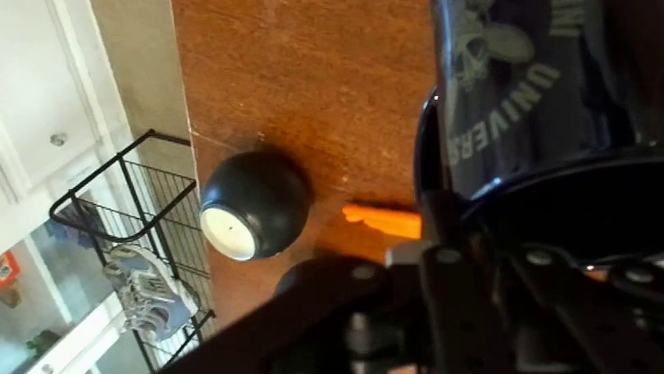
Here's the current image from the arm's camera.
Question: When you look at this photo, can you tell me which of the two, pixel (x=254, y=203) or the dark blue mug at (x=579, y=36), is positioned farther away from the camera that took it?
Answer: pixel (x=254, y=203)

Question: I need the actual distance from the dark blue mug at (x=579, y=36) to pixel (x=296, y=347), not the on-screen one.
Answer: approximately 98 mm

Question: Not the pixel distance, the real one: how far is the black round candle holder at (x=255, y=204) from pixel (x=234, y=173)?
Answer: approximately 24 mm

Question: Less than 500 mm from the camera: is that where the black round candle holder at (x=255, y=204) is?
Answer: yes

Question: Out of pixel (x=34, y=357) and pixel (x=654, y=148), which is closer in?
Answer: pixel (x=654, y=148)

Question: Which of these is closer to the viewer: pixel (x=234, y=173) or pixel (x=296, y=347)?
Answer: pixel (x=296, y=347)

